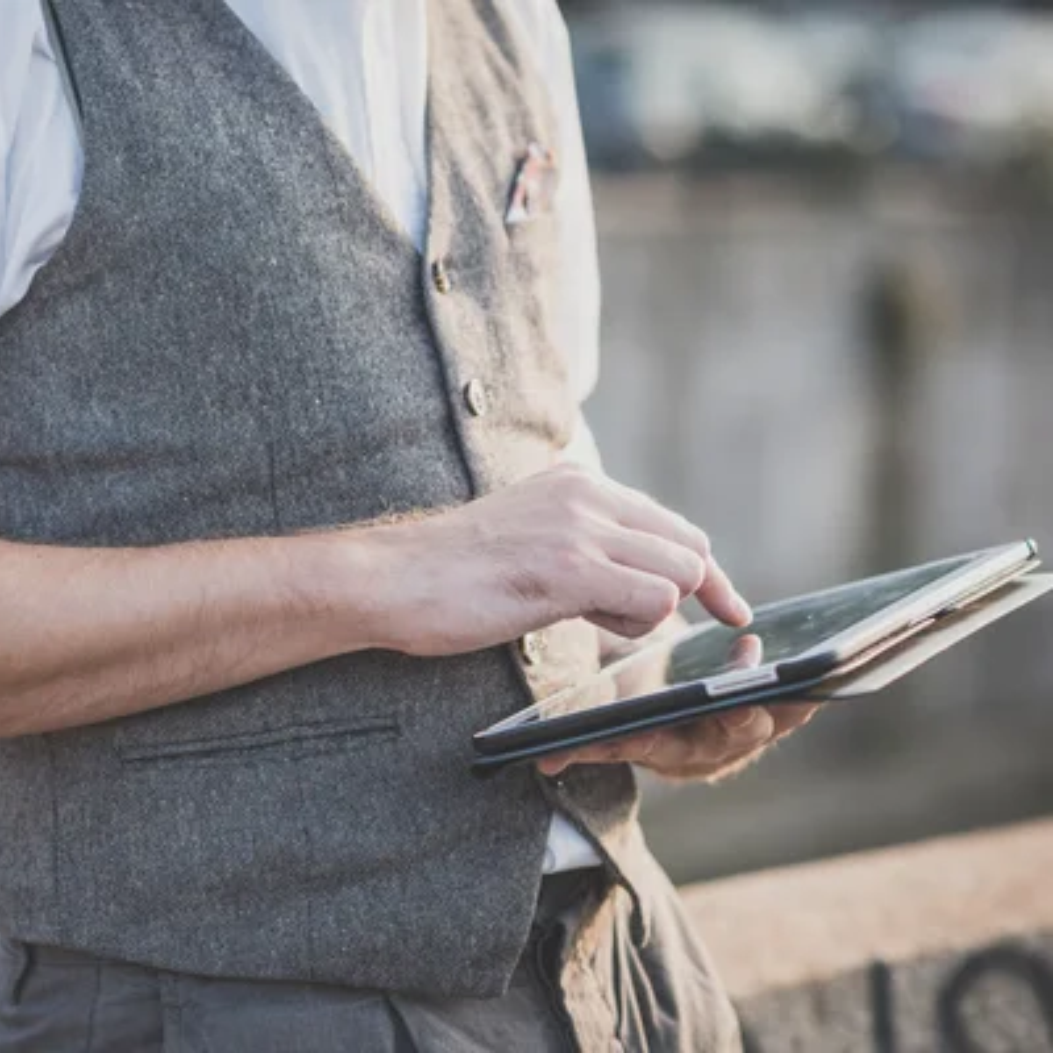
The distance from the camera to the tablet screen located at column 743, row 646 comes out to 109.2 cm.
Along its longest axis, the tablet screen located at column 743, row 646 measures 19.0 cm.
